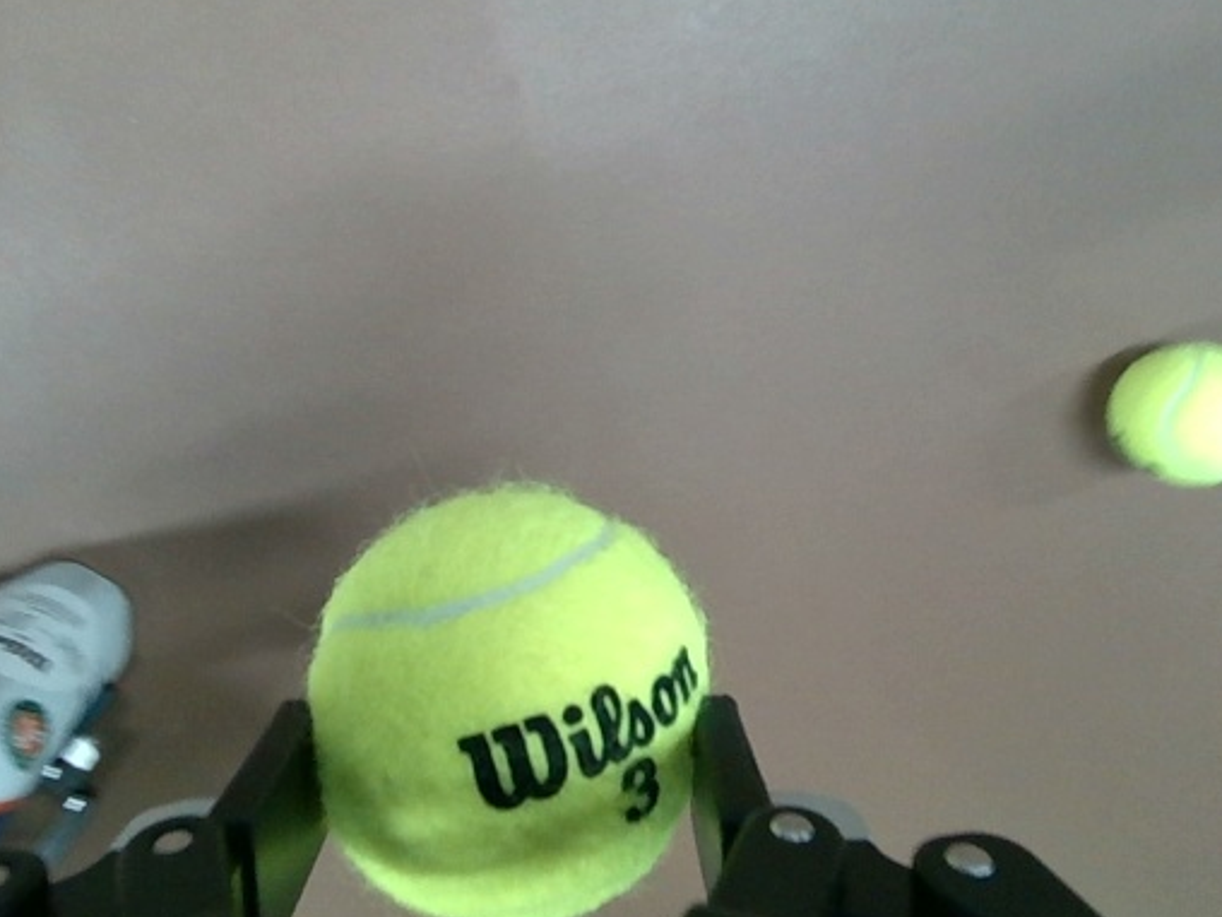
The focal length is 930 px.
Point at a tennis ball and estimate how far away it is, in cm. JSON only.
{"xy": [506, 679], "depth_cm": 12.3}
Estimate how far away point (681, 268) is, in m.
0.452
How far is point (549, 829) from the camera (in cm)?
12.4
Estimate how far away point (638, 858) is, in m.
0.134
